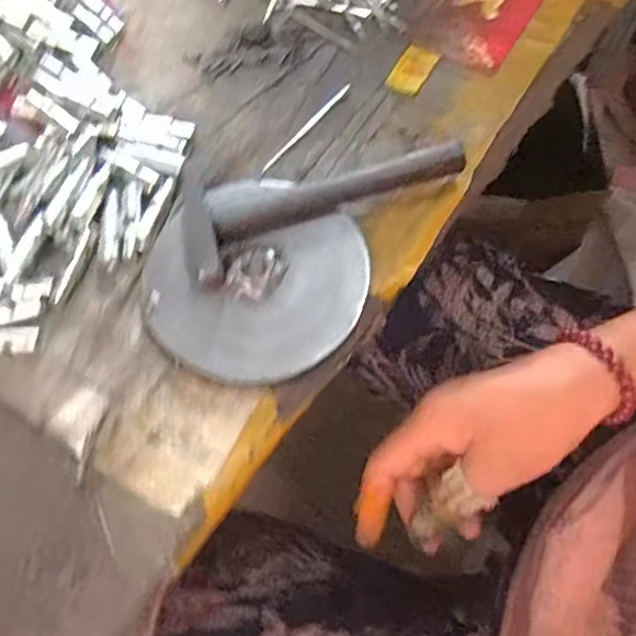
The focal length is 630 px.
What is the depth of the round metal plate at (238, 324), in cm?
35.9
